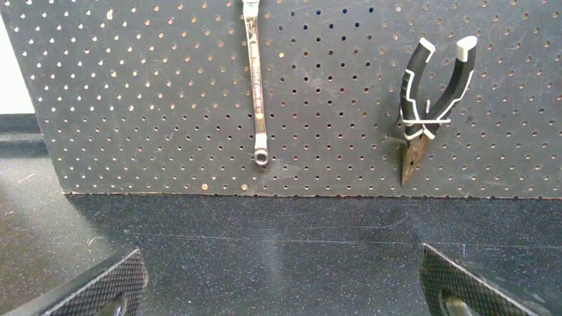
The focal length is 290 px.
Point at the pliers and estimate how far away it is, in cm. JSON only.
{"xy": [422, 117], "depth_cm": 31.1}
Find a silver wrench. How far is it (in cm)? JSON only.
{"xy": [255, 62], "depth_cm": 29.9}
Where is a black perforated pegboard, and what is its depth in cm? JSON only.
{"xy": [133, 65], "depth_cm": 32.2}
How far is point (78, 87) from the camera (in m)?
0.34
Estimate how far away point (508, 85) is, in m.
0.29
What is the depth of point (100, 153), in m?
0.37
